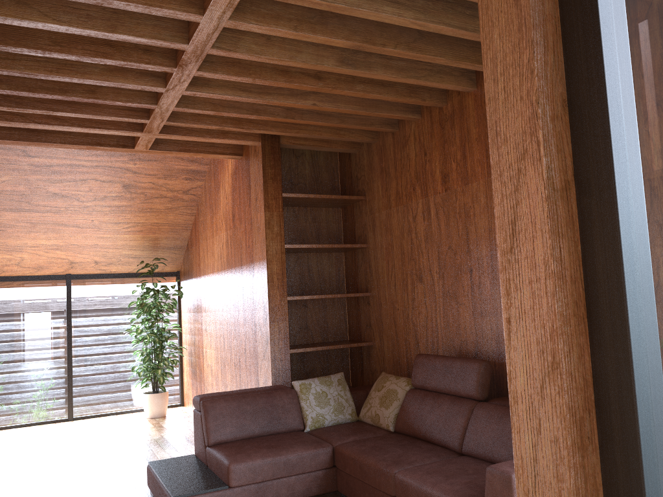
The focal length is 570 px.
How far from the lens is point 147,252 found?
6297 millimetres

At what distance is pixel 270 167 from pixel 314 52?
1410mm

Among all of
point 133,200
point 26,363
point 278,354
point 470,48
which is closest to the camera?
point 470,48

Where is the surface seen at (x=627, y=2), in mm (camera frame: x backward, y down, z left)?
(-732, -318, -366)

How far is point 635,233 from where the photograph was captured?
73 centimetres

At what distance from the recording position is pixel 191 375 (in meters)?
6.23

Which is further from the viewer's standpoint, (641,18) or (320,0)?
(320,0)

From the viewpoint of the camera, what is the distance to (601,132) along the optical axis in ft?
2.41

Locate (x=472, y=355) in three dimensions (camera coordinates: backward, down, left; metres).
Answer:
(-3.40, 0.61, -0.78)

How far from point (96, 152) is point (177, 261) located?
1890 millimetres

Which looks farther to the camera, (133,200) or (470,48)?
(133,200)

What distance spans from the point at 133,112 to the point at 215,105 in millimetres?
523

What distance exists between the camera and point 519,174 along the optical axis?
789mm

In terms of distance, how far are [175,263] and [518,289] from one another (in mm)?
6197

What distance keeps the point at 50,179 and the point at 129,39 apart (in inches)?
121

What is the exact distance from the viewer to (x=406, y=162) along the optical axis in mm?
3988

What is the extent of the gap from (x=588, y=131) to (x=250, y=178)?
379 centimetres

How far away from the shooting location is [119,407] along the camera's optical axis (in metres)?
6.33

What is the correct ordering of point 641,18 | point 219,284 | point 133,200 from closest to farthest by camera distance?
1. point 641,18
2. point 219,284
3. point 133,200

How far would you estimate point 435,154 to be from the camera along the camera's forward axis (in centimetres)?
370

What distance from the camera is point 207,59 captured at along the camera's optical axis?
9.53 feet

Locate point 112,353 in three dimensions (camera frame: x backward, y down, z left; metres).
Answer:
(-6.36, 1.12, 2.52)
